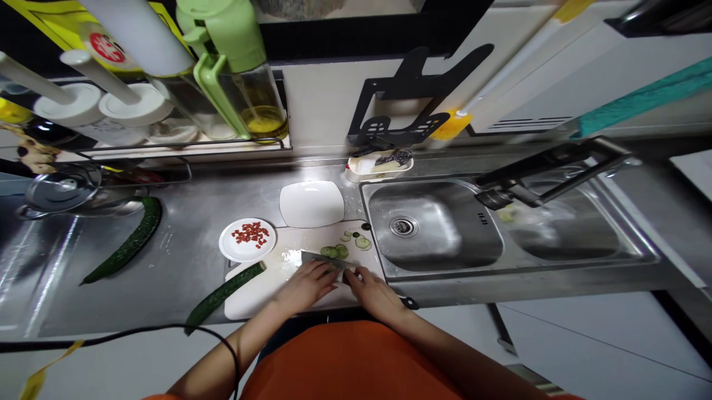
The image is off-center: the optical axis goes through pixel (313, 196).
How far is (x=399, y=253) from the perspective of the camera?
650mm

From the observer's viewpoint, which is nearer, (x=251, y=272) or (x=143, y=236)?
(x=251, y=272)

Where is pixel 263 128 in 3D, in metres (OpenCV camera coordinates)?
(-0.077, -0.140, 0.273)

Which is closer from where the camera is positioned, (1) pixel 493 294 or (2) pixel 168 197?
(1) pixel 493 294

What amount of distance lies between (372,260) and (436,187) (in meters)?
0.456

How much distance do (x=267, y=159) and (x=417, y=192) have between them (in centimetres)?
59.8

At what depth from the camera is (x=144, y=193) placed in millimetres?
542

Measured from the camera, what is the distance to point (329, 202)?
0.499 m

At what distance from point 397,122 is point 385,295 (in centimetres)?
48.7

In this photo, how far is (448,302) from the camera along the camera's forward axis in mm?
442

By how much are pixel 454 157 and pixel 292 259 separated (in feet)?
2.082

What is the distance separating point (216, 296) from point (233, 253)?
4.73 inches

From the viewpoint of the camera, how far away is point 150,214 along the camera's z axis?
0.502 meters

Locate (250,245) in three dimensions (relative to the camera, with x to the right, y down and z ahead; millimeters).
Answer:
(-165, 172, 467)

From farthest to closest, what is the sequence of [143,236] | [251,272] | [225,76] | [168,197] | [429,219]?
[429,219] → [168,197] → [143,236] → [251,272] → [225,76]

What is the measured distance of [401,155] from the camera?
1.596ft

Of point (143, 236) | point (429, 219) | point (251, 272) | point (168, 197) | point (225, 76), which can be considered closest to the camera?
point (225, 76)

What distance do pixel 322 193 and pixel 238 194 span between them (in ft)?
0.863

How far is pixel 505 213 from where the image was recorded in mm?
688

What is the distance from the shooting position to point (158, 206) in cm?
53.5

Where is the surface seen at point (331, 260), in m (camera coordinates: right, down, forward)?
(0.049, 0.218, 0.457)

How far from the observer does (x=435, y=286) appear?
17.27 inches

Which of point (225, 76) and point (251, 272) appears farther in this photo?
point (251, 272)
